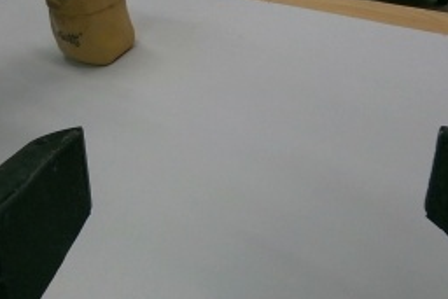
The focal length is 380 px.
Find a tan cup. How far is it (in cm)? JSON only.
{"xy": [88, 14], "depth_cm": 35.8}
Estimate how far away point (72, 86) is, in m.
0.371
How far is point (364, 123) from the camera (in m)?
0.294
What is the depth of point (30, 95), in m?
0.365
